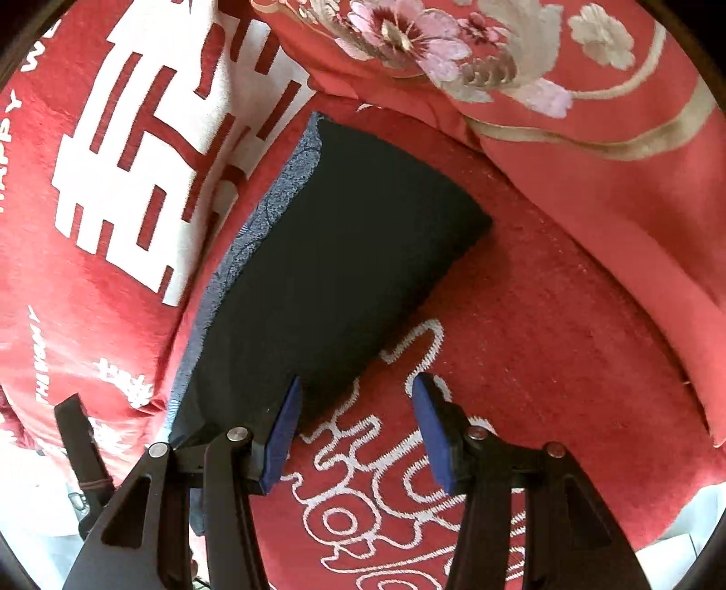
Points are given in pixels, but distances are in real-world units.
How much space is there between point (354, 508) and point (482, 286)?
0.150m

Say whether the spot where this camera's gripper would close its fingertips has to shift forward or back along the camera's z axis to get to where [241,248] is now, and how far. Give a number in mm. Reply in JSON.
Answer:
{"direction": "forward", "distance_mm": 73}

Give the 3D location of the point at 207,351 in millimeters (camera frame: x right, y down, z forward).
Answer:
(-147, 43, 244)

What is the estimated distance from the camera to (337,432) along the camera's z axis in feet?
0.511

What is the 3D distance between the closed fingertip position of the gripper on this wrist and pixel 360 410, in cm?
2.8

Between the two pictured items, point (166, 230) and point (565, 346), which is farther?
point (166, 230)

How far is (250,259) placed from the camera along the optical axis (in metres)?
0.196

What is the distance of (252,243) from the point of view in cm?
19.5

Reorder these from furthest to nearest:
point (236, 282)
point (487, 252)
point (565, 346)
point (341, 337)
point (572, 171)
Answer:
1. point (236, 282)
2. point (341, 337)
3. point (487, 252)
4. point (565, 346)
5. point (572, 171)

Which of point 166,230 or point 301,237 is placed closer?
point 301,237

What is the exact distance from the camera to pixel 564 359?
0.287 ft

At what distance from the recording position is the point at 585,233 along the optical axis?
0.254 feet

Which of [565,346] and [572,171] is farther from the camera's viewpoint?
[565,346]

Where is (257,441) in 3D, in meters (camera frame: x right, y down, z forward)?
(-0.029, 0.039, 0.071)

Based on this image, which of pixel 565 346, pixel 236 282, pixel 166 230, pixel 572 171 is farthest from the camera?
pixel 166 230

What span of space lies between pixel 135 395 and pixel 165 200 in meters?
0.437

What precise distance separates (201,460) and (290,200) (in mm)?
161

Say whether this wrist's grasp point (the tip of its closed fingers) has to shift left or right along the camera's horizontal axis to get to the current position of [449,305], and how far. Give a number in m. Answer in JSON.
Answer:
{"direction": "right", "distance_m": 0.041}

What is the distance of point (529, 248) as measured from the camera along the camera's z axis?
99mm

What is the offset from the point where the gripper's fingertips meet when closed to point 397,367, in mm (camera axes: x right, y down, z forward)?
(19, -7, 8)

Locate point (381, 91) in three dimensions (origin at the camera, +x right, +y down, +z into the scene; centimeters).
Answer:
(1.6, -14.1, 14.1)

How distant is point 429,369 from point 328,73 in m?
0.227

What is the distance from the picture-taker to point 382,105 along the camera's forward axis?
0.154 m

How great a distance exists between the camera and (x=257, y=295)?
0.610ft

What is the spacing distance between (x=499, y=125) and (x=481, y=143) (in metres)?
0.028

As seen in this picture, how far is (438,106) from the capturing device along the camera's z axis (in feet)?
0.362

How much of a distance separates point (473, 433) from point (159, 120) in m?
0.341
